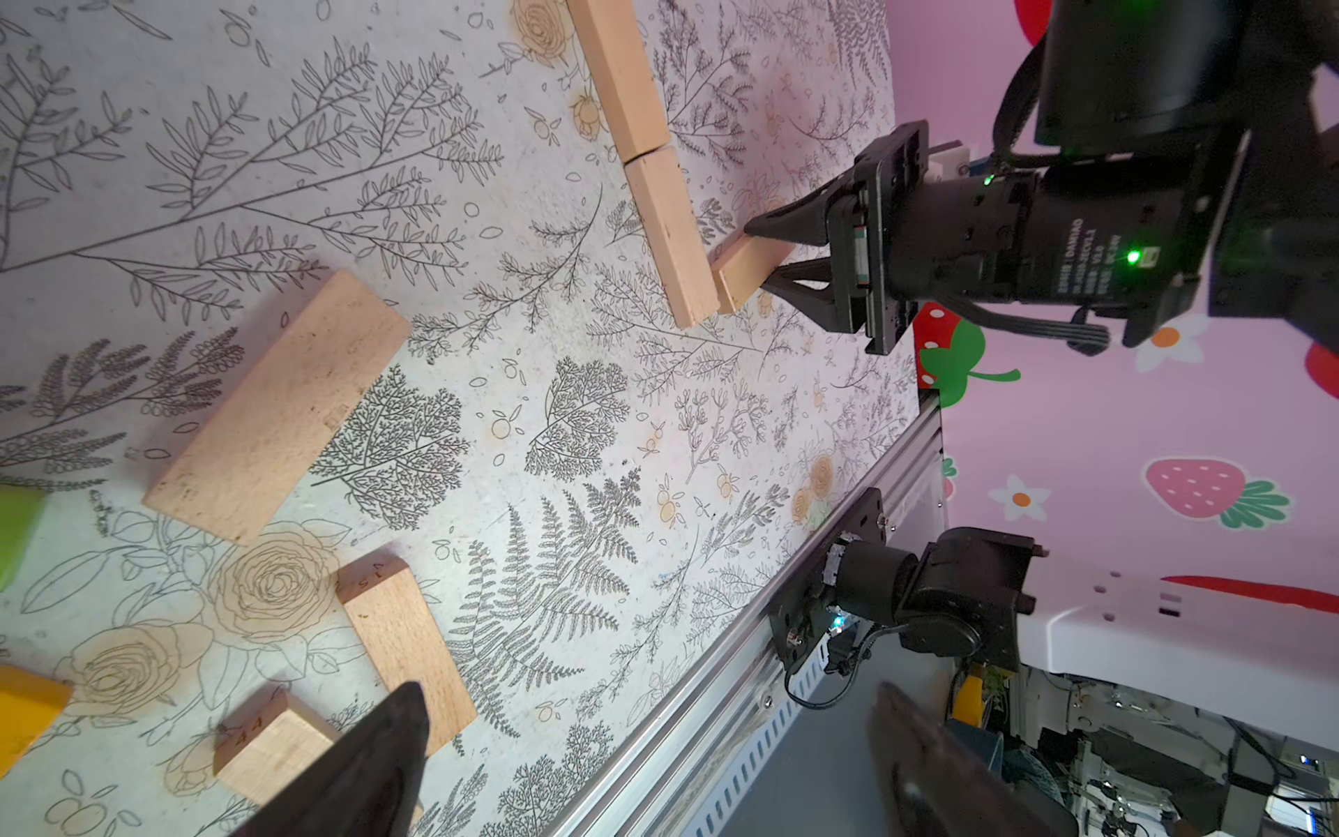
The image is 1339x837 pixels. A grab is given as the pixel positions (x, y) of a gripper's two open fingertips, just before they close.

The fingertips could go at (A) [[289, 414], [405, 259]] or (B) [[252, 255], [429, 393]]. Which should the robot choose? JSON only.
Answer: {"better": "B", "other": "finger_hits_object"}

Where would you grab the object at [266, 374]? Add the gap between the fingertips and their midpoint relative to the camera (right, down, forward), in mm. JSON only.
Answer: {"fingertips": [[207, 351], [363, 444]], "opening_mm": 52, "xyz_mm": [-126, -11, 165]}

